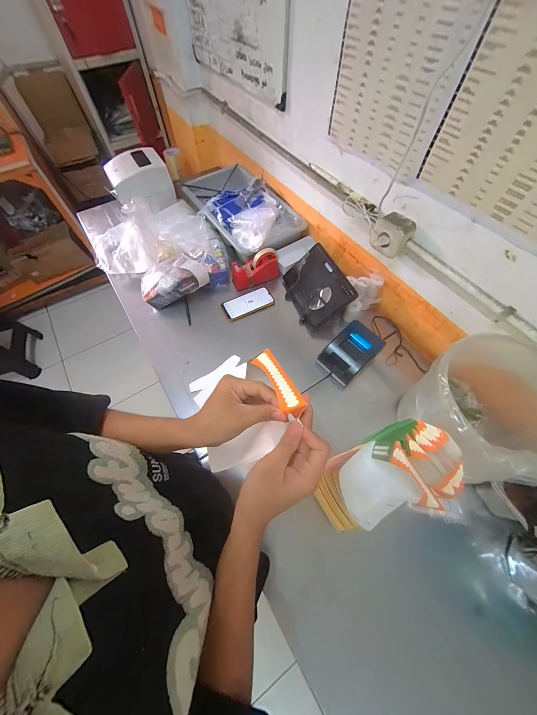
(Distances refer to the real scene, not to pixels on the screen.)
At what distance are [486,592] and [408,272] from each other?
896 mm

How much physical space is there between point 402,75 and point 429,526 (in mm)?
1241

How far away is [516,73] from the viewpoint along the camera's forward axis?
1.182 feet

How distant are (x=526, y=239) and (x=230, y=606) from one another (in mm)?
713

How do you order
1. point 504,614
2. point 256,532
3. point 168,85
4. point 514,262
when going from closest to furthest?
point 256,532
point 514,262
point 504,614
point 168,85

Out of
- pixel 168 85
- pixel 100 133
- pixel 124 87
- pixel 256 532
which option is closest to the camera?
pixel 256 532

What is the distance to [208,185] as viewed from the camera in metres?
1.09

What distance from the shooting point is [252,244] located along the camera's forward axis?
0.84m

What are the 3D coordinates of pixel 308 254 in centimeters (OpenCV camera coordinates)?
(13.6, -34.6, 84.4)

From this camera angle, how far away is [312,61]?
0.61 meters

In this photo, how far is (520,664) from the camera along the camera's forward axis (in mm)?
562

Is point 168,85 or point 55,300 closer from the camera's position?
point 168,85

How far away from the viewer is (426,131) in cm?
47.2

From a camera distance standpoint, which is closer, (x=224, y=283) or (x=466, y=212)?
(x=466, y=212)

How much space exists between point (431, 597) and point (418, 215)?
110.4cm

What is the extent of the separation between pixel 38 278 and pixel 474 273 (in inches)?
90.02

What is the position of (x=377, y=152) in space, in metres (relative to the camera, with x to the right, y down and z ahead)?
(0.250, -0.468, 0.572)

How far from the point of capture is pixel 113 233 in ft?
3.19

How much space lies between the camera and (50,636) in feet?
0.49

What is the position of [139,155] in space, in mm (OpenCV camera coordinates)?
(-503, -786, 976)

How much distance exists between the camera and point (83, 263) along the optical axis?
1.73 metres

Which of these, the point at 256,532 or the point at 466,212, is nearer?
the point at 256,532

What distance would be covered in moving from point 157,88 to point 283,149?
3.239ft
